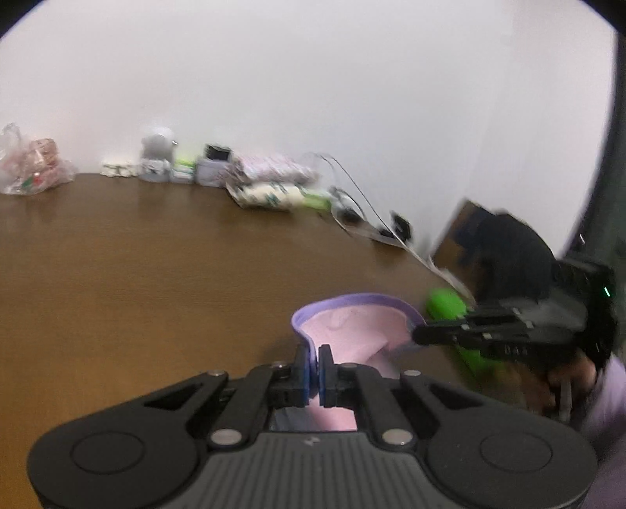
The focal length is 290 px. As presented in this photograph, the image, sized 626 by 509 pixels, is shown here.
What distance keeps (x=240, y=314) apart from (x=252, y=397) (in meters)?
0.23

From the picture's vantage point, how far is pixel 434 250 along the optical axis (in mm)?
1052

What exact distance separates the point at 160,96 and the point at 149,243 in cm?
45.5

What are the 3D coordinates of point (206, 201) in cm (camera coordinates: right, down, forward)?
(-21.9, -16.9, 56.0)

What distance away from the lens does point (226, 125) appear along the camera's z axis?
66.0 centimetres

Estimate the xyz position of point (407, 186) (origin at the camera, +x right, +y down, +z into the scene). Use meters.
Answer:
(0.377, -0.382, 1.068)

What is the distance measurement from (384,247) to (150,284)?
507mm

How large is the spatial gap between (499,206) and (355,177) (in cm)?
72.7

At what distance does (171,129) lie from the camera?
594 millimetres

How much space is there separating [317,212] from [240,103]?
36.2cm

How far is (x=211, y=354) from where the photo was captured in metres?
0.24

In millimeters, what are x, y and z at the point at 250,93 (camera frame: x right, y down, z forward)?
(-162, -494, 632)

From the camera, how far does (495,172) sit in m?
1.09

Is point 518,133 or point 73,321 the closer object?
point 73,321

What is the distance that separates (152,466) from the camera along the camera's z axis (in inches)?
1.68

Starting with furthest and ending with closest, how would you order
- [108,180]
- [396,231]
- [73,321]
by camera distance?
[396,231]
[108,180]
[73,321]

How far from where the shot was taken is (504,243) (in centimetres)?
80.4

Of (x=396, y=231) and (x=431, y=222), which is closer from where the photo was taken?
(x=396, y=231)

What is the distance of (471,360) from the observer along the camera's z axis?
1.112ft

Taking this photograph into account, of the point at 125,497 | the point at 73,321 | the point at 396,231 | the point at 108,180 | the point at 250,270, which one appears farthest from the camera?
the point at 396,231

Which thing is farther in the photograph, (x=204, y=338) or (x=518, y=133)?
(x=518, y=133)

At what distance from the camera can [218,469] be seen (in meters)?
0.05

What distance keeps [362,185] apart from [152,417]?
1.01 metres
